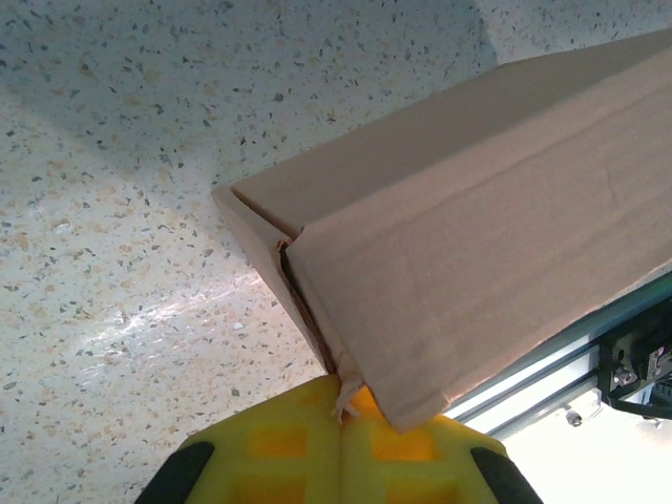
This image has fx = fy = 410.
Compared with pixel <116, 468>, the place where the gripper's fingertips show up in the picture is higher.
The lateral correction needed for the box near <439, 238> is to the right.
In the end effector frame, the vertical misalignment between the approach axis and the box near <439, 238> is 1.6 inches up.
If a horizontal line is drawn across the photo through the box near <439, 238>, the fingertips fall below it.
